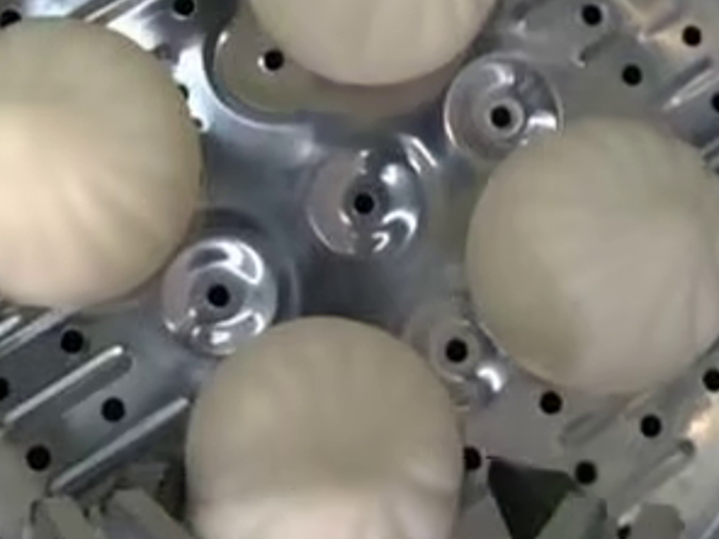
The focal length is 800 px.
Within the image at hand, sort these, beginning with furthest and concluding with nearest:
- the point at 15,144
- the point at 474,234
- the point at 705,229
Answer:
1. the point at 474,234
2. the point at 705,229
3. the point at 15,144

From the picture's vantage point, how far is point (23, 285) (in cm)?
19.8

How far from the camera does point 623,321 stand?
8.05 inches

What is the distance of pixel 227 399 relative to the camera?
226mm

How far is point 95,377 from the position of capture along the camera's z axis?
0.23 meters

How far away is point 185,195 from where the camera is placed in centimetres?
21.1

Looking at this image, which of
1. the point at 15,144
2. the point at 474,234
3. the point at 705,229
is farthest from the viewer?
the point at 474,234

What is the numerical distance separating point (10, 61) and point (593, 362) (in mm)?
165

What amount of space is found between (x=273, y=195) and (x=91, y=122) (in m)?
0.07

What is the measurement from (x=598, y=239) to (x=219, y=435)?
11.5 cm

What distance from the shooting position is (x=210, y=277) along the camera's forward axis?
234mm

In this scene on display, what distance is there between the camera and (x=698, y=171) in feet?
0.70

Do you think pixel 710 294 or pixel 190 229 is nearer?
pixel 710 294

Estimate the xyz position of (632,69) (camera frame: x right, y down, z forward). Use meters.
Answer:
(0.085, -0.063, 0.258)

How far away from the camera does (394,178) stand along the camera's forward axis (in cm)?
24.4

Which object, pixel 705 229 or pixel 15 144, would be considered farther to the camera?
pixel 705 229

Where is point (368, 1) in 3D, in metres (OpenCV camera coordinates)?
(0.002, -0.070, 0.211)

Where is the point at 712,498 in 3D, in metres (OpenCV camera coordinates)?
(0.106, 0.069, 0.245)

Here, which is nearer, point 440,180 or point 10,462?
point 10,462

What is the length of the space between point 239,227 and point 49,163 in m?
0.07

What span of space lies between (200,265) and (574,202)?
0.11m

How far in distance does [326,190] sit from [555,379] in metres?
0.09

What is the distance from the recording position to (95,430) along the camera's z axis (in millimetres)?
224
